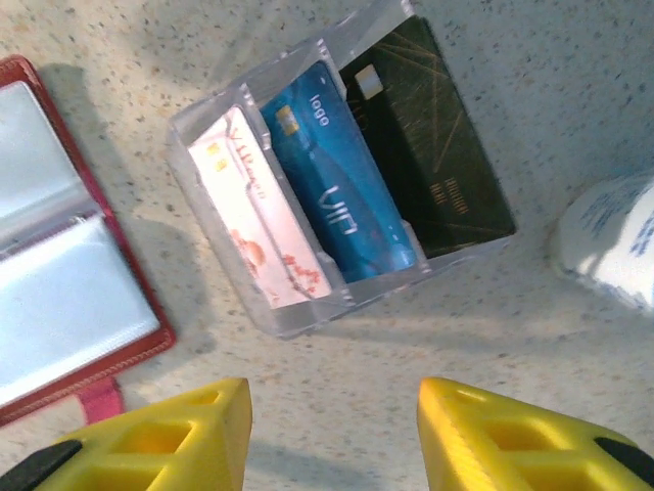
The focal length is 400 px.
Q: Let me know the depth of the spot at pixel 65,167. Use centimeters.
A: 19.1 cm.
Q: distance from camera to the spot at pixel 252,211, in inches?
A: 6.8 in.
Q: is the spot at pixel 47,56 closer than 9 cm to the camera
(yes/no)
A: No.
